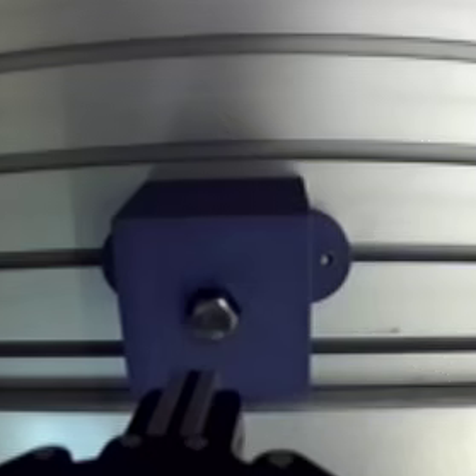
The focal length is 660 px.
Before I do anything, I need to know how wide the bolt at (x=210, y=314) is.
1.9 centimeters
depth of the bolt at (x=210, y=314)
24.3 centimeters
